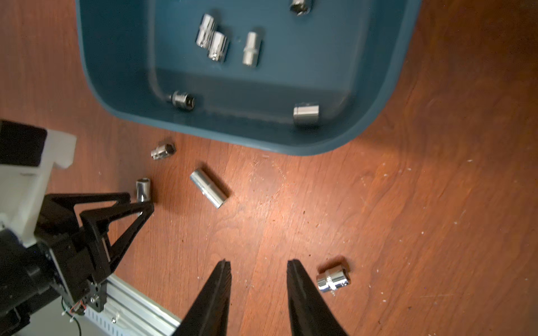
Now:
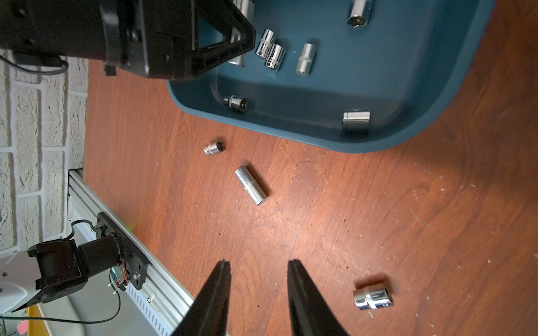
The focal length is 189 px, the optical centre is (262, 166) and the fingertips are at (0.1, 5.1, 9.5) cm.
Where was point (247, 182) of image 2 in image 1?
[204, 186]
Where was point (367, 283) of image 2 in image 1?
[328, 267]
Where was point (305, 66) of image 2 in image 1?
[251, 57]
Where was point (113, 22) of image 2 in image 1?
out of view
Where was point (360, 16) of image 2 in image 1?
[303, 3]
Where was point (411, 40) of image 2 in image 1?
[352, 31]
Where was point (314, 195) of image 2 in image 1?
[274, 191]
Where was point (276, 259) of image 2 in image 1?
[244, 257]
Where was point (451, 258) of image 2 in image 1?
[394, 234]
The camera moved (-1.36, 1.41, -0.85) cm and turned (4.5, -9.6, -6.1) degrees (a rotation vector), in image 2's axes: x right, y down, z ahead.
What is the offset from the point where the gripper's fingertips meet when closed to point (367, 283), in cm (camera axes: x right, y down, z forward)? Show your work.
Match in image 1: (328, 267)
Lens distortion: small
Without the rotation = (328, 267) rotated by (-4.5, 9.6, 6.1) degrees = (357, 305)
Disparity in y = 305 - 283 = 22 px
Pixels from centre = 305 - 166 = 139 px
Depth = (focal length * move down - pixels from centre * move ahead) / disparity = (189 * 1.41 - 139 * (-0.85)) / 22 = (266.49 - (-118.15)) / 22 = 384.64 / 22 = 17.5 cm
Right of the camera ~ 9.8 cm
Down from the camera ~ 10.2 cm
Offset = (right, down, depth) - fingertips = (9.8, 10.2, 17.5) - (0.1, 5.1, 9.5) = (9.7, 5.1, 8.0) cm
Would closing now pinch that exact spot? no
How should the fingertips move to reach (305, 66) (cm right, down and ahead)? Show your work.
Match in image 1: (251, 57)
Lens distortion: small
Without the rotation = (251, 57) rotated by (-4.5, 9.6, 6.1) degrees = (293, 76)
Disparity in x = 293 - 305 = -12 px
Pixels from centre = 293 - 262 = 31 px
Depth = (focal length * move right - pixels from centre * move ahead) / disparity = (189 * (-1.36) - 31 * (-0.85)) / (-12) = (-257.04 - (-26.35)) / (-12) = -230.69 / (-12) = 19.2 cm
Right of the camera ~ 4.4 cm
Down from the camera ~ -9.5 cm
Offset = (right, down, depth) - fingertips = (4.4, -9.5, 19.2) - (0.1, 5.1, 9.5) = (4.3, -14.6, 9.7) cm
Would closing now pinch that exact spot? no
